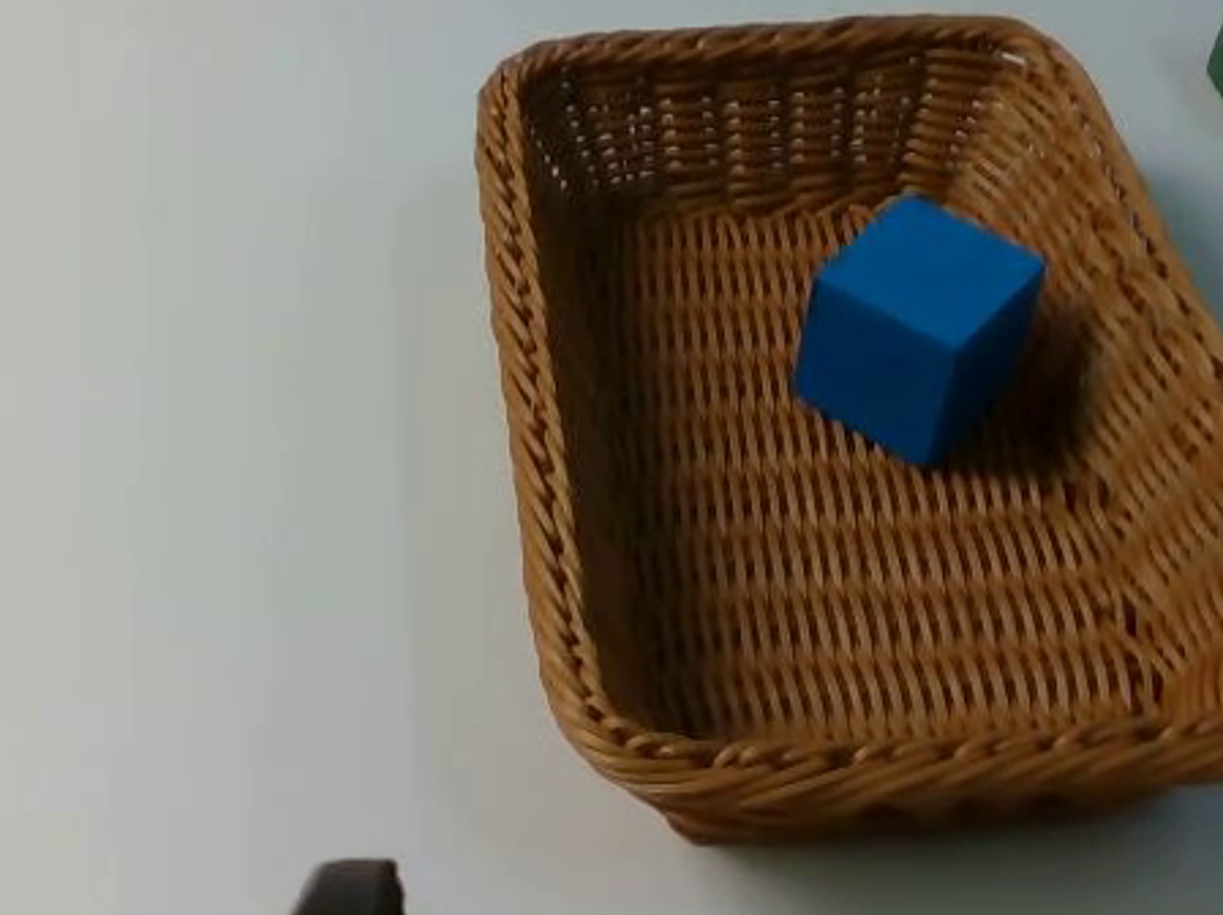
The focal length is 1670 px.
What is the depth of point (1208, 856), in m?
0.44
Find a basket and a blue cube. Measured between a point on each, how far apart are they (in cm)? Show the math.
Basket: pixel (804, 633), depth ≈ 47.7 cm
Blue cube: pixel (919, 314), depth ≈ 48.3 cm
Gap across the image ≈ 9.8 cm
Depth gap = 48.3 − 47.7 = 0.6 cm
Total distance = √(gap across the image² + depth gap²) = √(9.8² + 0.6²) = 9.8 cm
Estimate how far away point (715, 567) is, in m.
0.49
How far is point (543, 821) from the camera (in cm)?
45.1
